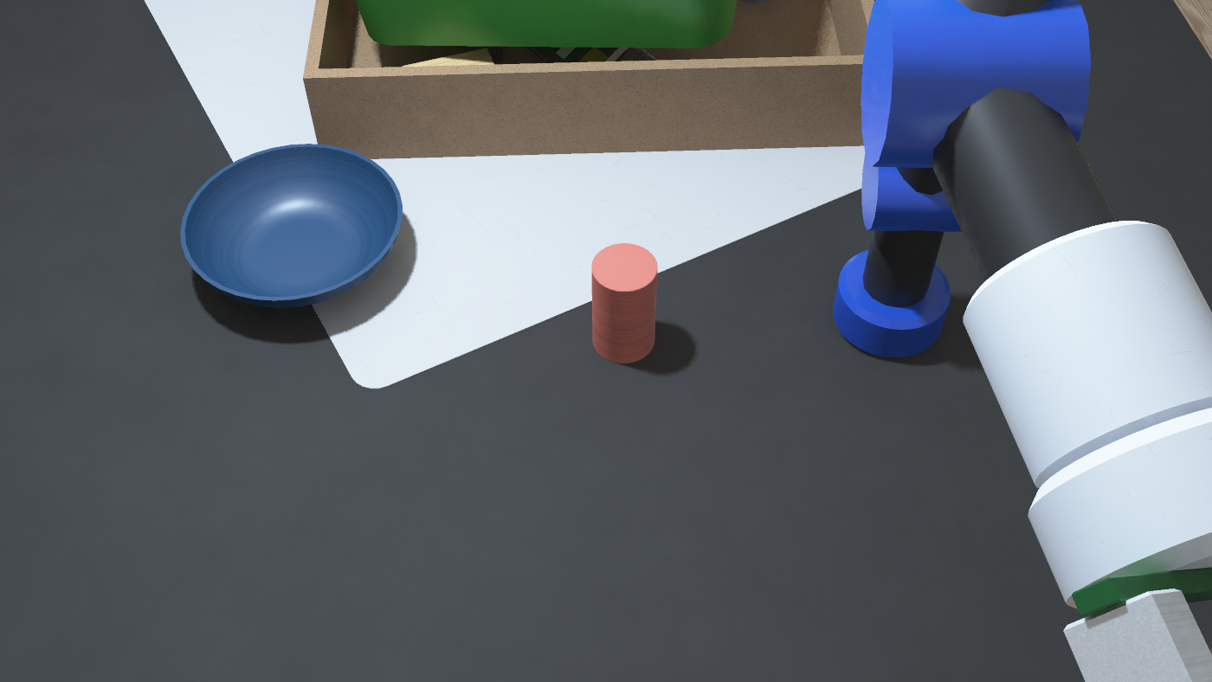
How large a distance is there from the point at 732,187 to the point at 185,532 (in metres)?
0.434

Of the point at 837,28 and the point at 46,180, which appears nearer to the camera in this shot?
the point at 46,180

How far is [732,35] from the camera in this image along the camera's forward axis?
104.3 centimetres

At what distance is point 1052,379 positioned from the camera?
354mm

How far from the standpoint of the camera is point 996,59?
0.389 metres

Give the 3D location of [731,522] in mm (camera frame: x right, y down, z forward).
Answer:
(72, 104, 764)

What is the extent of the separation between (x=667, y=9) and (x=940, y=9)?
521mm

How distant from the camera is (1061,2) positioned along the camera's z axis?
399 mm

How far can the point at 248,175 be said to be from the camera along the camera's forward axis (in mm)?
909

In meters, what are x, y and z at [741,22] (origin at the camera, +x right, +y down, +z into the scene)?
(0.107, -0.252, 1.053)

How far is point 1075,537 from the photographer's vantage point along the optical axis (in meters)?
0.342

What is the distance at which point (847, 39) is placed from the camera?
39.52 inches

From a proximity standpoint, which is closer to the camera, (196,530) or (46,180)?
(196,530)

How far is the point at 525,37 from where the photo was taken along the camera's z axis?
94.4cm

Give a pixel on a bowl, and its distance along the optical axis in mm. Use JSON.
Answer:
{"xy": [292, 225], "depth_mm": 910}

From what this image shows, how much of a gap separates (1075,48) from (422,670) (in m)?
0.473

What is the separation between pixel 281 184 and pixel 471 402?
0.226 m

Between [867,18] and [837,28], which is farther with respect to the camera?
[837,28]
